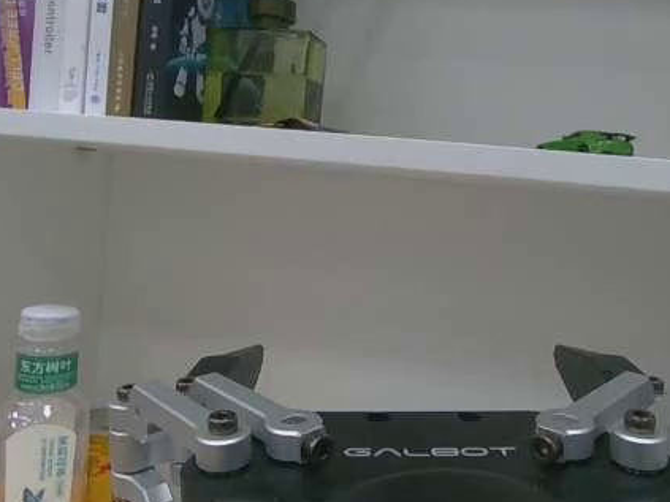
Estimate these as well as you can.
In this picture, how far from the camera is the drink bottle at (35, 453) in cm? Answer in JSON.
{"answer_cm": 45.2}
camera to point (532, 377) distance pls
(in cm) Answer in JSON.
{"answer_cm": 58.8}
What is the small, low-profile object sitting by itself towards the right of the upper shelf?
It is a toy car.
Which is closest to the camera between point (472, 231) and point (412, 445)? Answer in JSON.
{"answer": "point (412, 445)"}
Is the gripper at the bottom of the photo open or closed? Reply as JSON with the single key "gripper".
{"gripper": "open"}
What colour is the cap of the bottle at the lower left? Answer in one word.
White
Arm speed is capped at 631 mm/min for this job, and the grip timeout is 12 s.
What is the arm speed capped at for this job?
631 mm/min
